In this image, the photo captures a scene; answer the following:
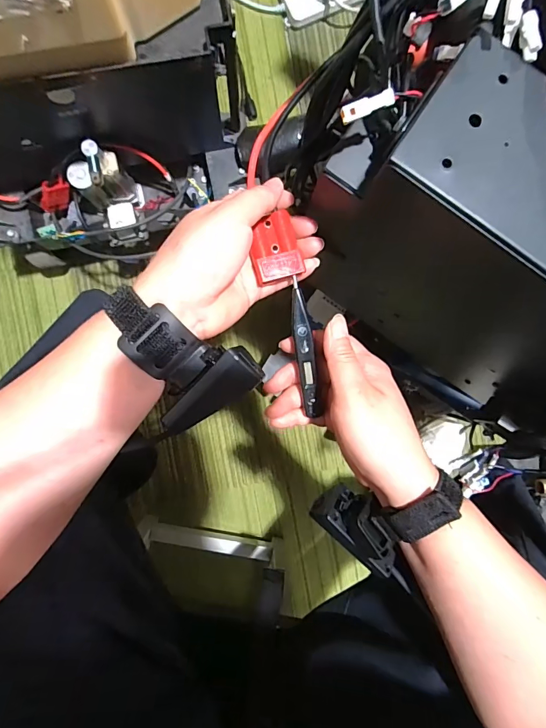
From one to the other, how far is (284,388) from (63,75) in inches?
14.99

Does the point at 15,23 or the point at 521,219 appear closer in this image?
the point at 521,219

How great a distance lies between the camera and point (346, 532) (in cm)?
28.5

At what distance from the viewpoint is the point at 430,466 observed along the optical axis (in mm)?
259

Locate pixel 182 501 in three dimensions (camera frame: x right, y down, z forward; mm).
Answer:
(-180, 274, 787)

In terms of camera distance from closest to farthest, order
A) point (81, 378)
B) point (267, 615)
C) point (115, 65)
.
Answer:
point (81, 378) → point (115, 65) → point (267, 615)

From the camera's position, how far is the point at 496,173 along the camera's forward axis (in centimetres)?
19.3

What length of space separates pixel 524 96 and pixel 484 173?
0.138 ft

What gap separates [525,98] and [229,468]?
71.6 centimetres

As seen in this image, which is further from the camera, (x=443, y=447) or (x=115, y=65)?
(x=443, y=447)

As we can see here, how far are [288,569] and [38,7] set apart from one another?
0.881 metres

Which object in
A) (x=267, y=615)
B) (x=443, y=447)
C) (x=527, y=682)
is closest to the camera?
(x=527, y=682)

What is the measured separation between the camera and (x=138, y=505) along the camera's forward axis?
78.6 centimetres

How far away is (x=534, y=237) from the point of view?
199 millimetres

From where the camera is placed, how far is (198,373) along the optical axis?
25.1 centimetres

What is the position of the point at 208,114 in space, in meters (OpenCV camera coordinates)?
(-0.099, -0.382, 0.604)

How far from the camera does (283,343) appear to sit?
311 millimetres

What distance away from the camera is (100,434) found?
23.0 cm

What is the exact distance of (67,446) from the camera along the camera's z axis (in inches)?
8.73

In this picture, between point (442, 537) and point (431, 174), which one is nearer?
point (431, 174)

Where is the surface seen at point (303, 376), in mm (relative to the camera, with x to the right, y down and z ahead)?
(23, 9, 302)

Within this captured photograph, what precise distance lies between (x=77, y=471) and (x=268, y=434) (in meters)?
0.570

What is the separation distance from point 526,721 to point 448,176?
1.081 feet
